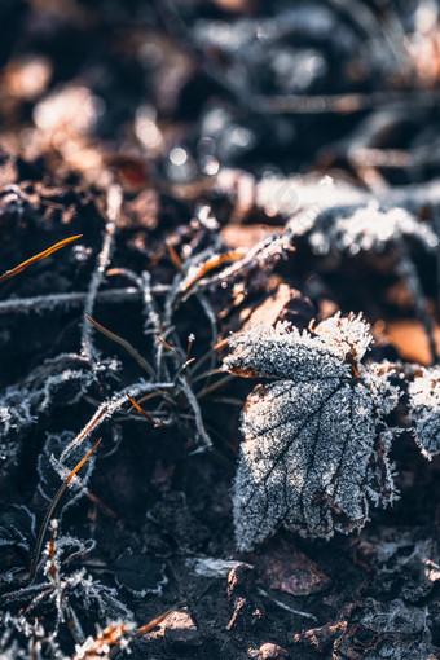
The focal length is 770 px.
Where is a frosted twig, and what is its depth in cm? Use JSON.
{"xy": [101, 271], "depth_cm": 18.9}
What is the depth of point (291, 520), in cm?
16.1
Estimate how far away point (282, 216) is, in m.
0.22
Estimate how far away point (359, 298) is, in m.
0.23
